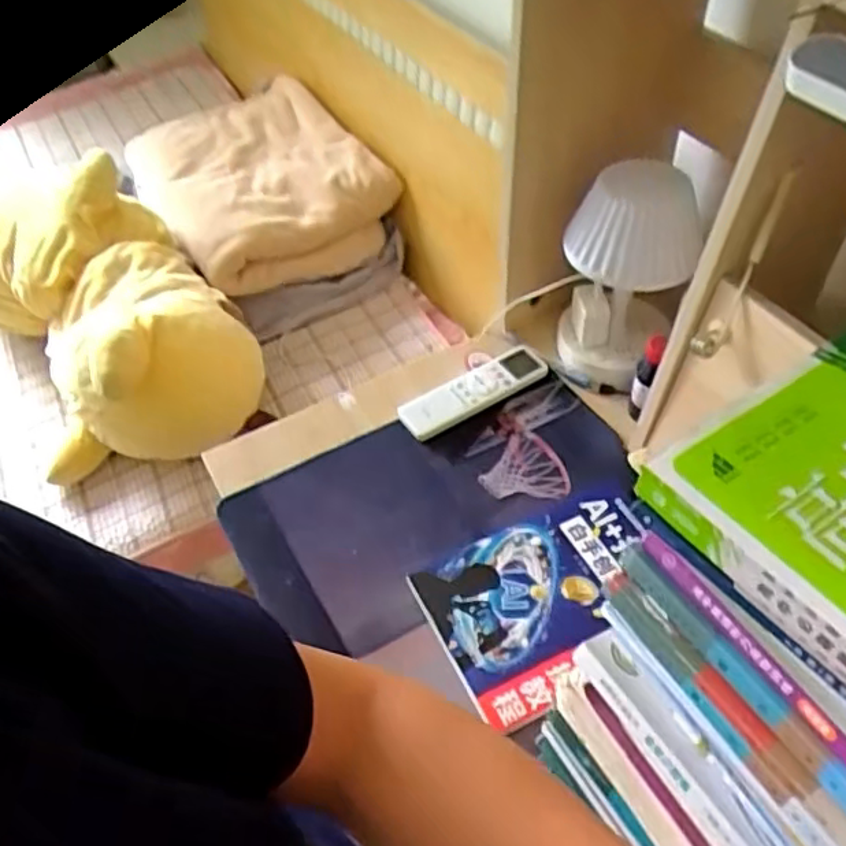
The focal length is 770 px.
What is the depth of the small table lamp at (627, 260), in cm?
77.8
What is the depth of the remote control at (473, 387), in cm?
82.3
